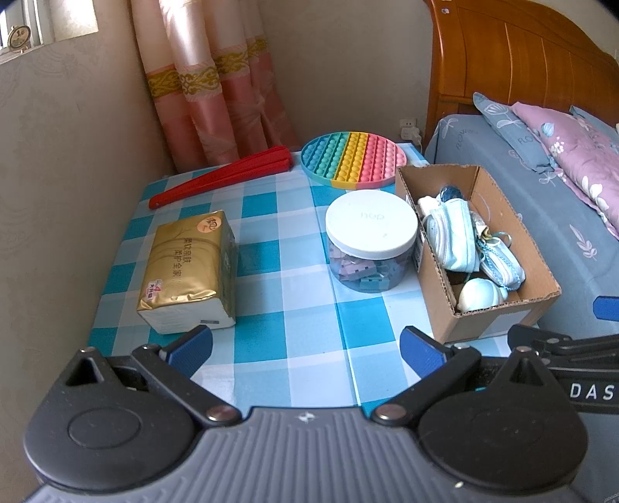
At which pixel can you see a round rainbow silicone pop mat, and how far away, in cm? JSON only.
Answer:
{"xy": [354, 161], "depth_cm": 49.3}

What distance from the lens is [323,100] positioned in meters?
1.078

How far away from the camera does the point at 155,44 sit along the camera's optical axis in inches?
16.87

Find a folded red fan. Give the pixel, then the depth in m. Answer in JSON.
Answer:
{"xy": [221, 176], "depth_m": 0.491}

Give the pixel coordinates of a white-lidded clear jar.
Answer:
[371,240]

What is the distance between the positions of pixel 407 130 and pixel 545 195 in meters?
0.761

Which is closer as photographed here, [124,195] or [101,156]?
[101,156]

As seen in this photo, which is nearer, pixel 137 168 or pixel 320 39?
pixel 137 168

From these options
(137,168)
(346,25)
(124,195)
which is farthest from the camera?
(346,25)

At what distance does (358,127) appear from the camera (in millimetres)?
1184

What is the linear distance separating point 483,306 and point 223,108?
1.928ft

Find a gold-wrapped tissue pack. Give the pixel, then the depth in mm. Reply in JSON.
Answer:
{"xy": [190, 271], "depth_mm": 283}

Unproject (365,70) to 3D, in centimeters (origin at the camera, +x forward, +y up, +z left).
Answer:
(98.0, 78.2, -24.0)

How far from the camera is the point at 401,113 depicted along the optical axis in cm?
113.3

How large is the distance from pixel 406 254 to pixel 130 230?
450 mm

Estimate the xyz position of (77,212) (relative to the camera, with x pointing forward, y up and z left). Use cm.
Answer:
(31.3, 6.9, 33.0)

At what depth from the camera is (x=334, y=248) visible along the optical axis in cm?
30.2

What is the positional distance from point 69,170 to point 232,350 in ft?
1.121

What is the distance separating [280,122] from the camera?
1016 millimetres

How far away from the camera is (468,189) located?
0.384 meters

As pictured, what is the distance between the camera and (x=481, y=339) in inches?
10.30
